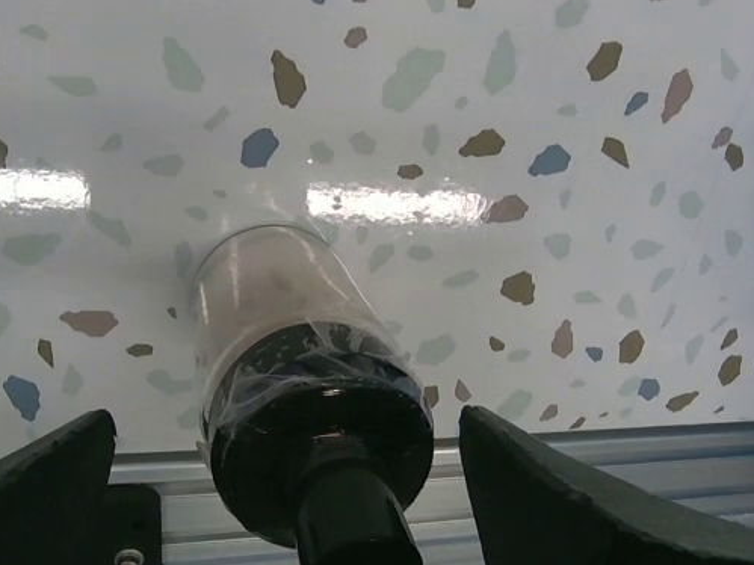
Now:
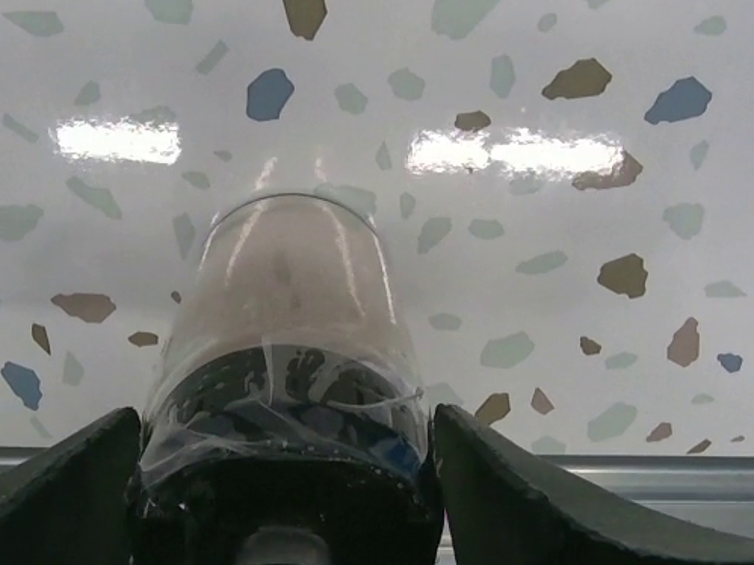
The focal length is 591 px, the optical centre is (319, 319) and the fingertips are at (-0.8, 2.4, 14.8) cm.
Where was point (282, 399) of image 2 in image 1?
[334, 351]
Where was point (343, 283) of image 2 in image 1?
[331, 288]
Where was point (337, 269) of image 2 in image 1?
[321, 279]
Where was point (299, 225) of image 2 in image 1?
[288, 247]
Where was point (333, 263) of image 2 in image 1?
[317, 275]
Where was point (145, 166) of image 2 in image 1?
[155, 202]
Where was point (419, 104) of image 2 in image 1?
[371, 158]
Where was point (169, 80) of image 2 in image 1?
[181, 134]
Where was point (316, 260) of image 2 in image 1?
[306, 272]
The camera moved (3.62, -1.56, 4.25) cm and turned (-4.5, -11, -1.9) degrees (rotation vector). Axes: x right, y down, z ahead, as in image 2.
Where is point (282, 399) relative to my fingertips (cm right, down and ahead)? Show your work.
Same point in image 1: (334, 351)
Lens distortion: small
Without the rotation = (334, 351) rotated by (4.5, 11, 1.9) degrees = (449, 307)
Parallax in x = 449 − 282 = 167 px
Pixels from centre = 449 − 319 = 130 px
Depth = (focal length × move right − pixels from centre × move ahead) ÷ parallax = (591 × 3.62 − 130 × 4.25) ÷ 167 = (2139.42 − 552.5) ÷ 167 = 1586.92 ÷ 167 = 9.5 cm
Right of the camera = (x − centre x) × depth ÷ focal length = (282 − 319) × 9.5 ÷ 591 = -0.6 cm
Down from the camera = (y − centre y) × depth ÷ focal length = (399 − 319) × 9.5 ÷ 591 = 1.3 cm
Offset = (right, down, depth) − fingertips = (-0.6, 1.3, 9.5) − (-0.8, 2.4, 14.8) = (0.2, -1.1, -5.3) cm
Is that point where the fingertips would close? no
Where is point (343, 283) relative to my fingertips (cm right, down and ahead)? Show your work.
Same point in image 1: (331, 288)
Lens distortion: small
Without the rotation = (331, 288) rotated by (4.5, 11, 1.9) degrees = (449, 242)
Parallax in x = 449 − 343 = 106 px
Pixels from centre = 449 − 319 = 130 px
Depth = (focal length × move right − pixels from centre × move ahead) ÷ parallax = (591 × 3.62 − 130 × 4.25) ÷ 106 = (2139.42 − 552.5) ÷ 106 = 1586.92 ÷ 106 = 15.0 cm
Right of the camera = (x − centre x) × depth ÷ focal length = (343 − 319) × 15.0 ÷ 591 = 0.6 cm
Down from the camera = (y − centre y) × depth ÷ focal length = (283 − 319) × 15.0 ÷ 591 = -0.9 cm
Offset = (right, down, depth) − fingertips = (0.6, -0.9, 15.0) − (-0.8, 2.4, 14.8) = (1.4, -3.3, 0.2) cm
Is that point where the fingertips would close? no
